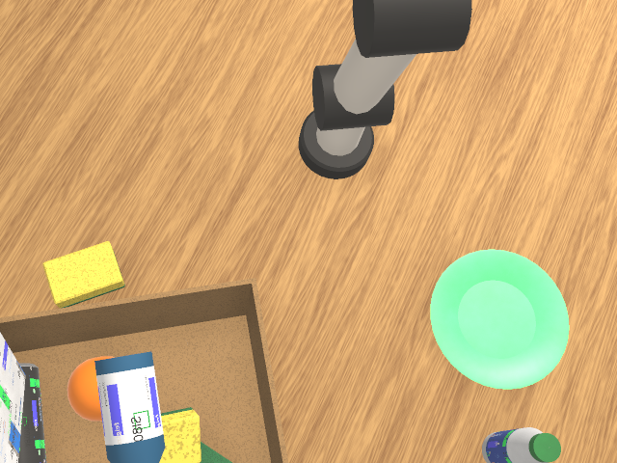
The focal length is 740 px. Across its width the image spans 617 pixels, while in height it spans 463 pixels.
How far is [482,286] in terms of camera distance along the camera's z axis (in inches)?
39.04

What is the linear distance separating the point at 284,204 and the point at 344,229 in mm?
86

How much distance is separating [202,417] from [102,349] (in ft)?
0.490

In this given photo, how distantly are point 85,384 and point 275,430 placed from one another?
224mm

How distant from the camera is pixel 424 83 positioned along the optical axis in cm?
108.1

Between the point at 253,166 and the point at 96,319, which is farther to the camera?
the point at 253,166

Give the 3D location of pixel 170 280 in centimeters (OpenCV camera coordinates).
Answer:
(-17.8, 6.3, 94.9)

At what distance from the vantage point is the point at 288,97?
1.049 metres

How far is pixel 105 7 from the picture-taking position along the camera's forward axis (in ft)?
3.481

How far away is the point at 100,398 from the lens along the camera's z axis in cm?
74.7

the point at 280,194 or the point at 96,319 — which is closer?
the point at 96,319

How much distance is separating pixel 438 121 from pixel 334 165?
0.183 metres

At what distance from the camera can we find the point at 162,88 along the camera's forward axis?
3.385ft

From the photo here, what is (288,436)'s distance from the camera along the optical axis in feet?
2.976

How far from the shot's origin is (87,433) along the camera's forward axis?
0.877 metres

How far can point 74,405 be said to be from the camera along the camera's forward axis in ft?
2.721

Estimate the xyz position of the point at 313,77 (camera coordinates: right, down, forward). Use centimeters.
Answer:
(0.6, -18.7, 90.4)

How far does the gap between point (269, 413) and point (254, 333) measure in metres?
0.096

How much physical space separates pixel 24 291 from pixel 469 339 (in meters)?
0.569

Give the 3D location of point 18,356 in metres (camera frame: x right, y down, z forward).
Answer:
(-0.354, 0.153, 0.895)
